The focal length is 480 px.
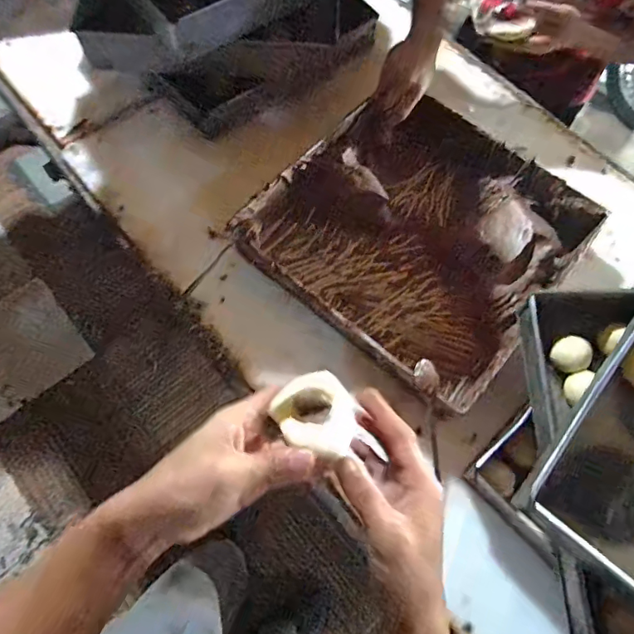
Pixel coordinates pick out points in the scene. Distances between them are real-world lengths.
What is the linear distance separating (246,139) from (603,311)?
2.126 ft

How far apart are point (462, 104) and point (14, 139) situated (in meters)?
1.877

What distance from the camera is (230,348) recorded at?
0.709 meters

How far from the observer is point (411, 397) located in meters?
0.660

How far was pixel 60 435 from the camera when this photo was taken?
5.113 ft

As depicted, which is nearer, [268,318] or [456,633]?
[456,633]

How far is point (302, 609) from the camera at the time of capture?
1.322 metres

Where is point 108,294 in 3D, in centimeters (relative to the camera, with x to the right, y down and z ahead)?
(-74.6, -8.2, 171.4)

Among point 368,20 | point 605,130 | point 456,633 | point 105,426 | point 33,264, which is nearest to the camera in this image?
point 456,633

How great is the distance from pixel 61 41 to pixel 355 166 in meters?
0.615

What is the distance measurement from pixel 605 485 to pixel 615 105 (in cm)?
205.0

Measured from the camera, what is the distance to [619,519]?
49.5cm

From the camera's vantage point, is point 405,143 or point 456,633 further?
point 405,143

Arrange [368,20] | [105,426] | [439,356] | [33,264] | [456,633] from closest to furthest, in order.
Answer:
[456,633]
[439,356]
[368,20]
[105,426]
[33,264]

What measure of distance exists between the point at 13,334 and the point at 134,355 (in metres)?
0.435

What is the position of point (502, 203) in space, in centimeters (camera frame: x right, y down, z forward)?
(27.3, -16.7, 70.6)

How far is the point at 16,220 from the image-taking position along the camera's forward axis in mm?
1827

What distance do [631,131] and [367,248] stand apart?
1.848 metres

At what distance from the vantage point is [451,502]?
0.629 meters

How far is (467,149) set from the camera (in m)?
0.800

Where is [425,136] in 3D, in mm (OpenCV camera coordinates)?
(185, -308, 819)

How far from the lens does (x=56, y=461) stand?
1.540 m
